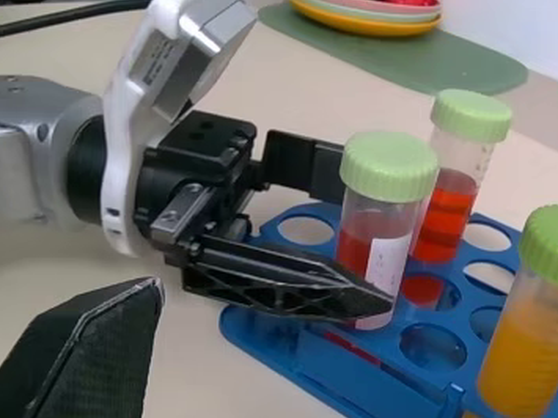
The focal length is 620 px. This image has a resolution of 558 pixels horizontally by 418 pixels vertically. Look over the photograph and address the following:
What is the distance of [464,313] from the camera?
0.279 meters

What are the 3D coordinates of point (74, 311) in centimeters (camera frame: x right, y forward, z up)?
(-2.6, 8.0, -1.3)

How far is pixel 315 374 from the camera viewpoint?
0.924 feet

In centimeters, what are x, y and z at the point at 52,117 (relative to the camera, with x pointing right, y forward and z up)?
(-9.2, 26.3, 3.7)

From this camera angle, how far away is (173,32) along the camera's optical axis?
0.213 m

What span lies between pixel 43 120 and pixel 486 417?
211mm

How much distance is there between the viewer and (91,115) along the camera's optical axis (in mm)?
276

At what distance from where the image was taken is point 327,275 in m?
0.246

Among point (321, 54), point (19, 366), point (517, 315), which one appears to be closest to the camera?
point (19, 366)

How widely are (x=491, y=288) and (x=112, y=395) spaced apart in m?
0.256

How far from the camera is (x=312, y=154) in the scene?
314 millimetres

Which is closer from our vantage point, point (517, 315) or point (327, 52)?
point (517, 315)

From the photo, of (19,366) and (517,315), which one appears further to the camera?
(517,315)

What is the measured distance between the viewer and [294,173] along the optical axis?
1.051ft

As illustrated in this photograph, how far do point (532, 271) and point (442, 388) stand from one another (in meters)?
0.071

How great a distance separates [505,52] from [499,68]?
80 millimetres

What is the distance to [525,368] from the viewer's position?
8.14 inches

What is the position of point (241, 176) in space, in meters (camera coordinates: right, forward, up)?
(-0.017, 0.288, 0.015)

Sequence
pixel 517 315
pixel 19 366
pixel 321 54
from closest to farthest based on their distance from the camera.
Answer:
1. pixel 19 366
2. pixel 517 315
3. pixel 321 54

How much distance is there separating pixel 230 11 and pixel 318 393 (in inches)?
6.59

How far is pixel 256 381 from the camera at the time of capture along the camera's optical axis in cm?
28.7

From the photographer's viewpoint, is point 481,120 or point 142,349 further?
point 481,120

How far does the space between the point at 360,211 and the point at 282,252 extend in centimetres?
3.6
